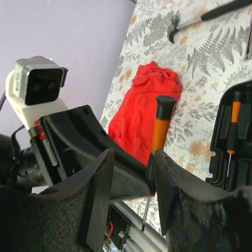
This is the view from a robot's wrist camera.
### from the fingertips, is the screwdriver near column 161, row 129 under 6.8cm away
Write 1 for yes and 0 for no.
1

